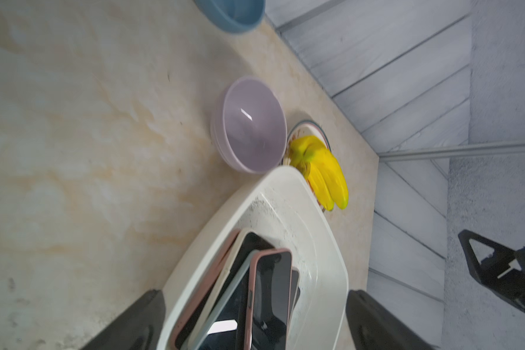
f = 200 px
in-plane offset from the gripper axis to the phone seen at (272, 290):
Right by 3.3 cm, down by 16.0 cm.
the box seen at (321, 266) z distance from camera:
46.1 cm.
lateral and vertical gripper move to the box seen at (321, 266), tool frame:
Right by 17.0 cm, down by 28.4 cm.
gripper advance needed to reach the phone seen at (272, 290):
11.7 cm.
